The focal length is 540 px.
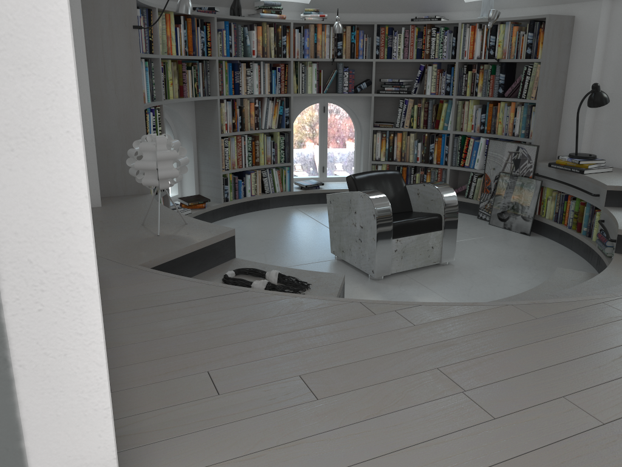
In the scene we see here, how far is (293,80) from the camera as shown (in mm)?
5991

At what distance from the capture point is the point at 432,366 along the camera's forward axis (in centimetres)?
165

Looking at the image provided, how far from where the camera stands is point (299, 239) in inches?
200

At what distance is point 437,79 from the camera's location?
5.96 m

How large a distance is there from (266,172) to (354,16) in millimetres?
2076

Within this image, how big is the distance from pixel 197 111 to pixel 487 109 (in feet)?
10.0

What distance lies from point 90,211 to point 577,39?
531cm

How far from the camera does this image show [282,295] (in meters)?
2.15

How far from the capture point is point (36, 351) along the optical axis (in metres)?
0.99

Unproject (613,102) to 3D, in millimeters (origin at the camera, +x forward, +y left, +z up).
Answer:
(4954, -2786, 1056)

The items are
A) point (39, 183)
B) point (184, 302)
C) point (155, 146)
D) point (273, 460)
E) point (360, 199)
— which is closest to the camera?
point (39, 183)

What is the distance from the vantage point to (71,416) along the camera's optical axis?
105 centimetres

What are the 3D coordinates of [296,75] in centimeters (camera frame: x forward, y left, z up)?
(602, 16, 159)

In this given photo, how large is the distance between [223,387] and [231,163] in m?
4.39

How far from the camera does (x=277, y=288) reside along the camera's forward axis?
8.51ft

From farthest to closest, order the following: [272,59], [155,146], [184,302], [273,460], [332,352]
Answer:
[272,59] → [155,146] → [184,302] → [332,352] → [273,460]

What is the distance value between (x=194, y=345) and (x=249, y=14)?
16.0 feet

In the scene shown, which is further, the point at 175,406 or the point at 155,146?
the point at 155,146

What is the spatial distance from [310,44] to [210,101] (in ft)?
4.35

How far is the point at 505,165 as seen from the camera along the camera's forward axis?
5506mm

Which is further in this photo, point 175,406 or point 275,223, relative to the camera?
point 275,223

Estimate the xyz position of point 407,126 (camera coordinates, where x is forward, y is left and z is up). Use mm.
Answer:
(6163, -1109, 1042)

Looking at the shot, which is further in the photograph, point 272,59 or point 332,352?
point 272,59
